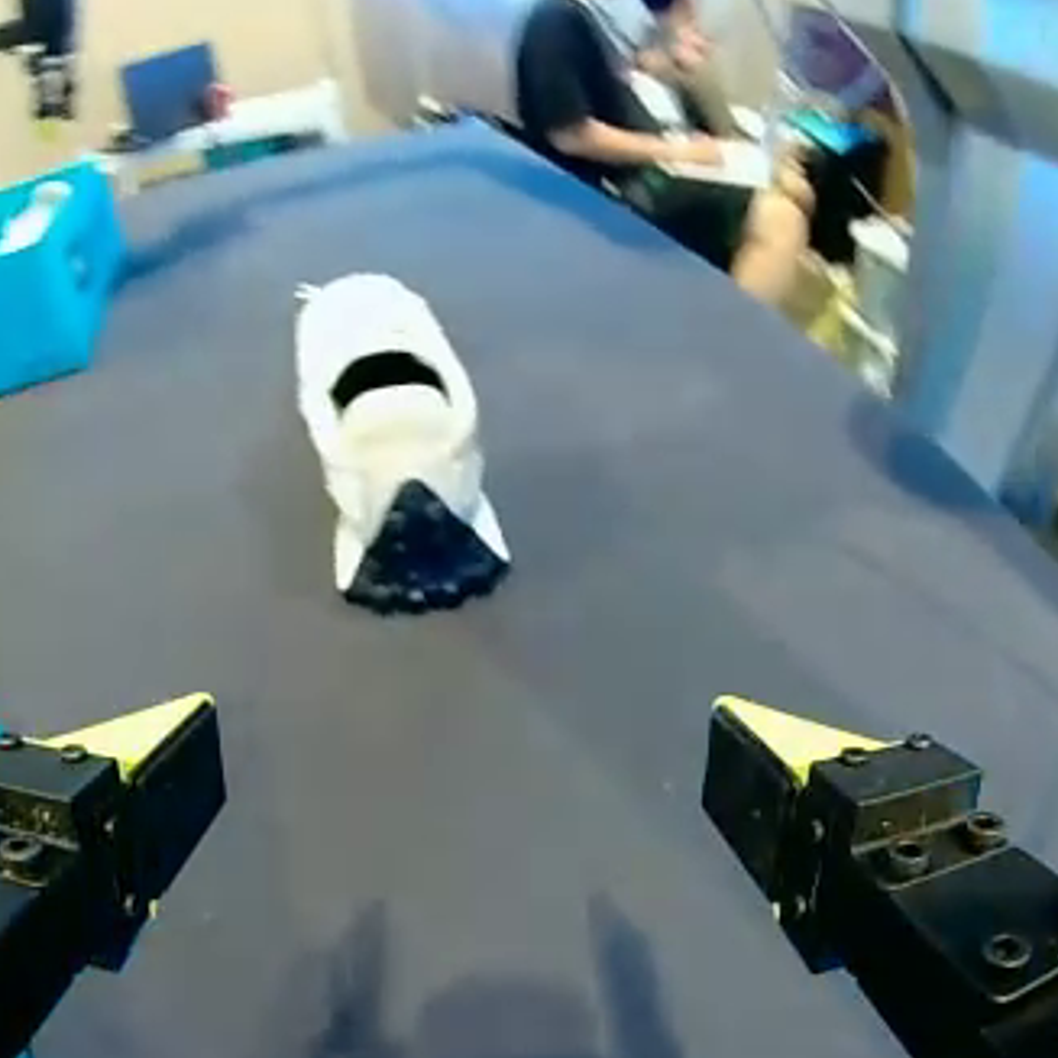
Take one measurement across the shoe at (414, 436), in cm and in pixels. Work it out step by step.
True size ≈ 8.1 cm
Edges: (318, 458), (476, 423)
Apparent size = sqrt((476 - 318)^2 + (458 - 423)^2) = 162 px
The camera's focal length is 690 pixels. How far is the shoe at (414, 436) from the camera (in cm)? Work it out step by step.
Distance from the camera = focal length * true size / apparent size = 690 * 8.1 / 162 = 34.5 cm
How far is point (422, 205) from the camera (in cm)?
85.4
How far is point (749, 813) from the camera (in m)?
0.09
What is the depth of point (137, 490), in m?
0.45
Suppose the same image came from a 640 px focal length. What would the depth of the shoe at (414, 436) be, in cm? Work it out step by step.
Distance from the camera = focal length * true size / apparent size = 640 * 8.1 / 162 = 32.0 cm
